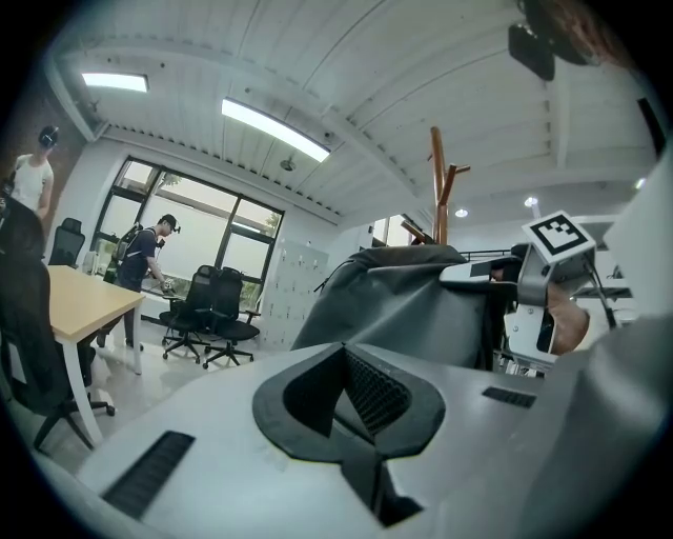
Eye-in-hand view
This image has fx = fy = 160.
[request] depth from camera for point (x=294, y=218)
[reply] approximately 9.9 ft
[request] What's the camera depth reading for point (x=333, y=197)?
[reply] approximately 9.3 ft
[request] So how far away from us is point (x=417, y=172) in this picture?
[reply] approximately 5.8 ft
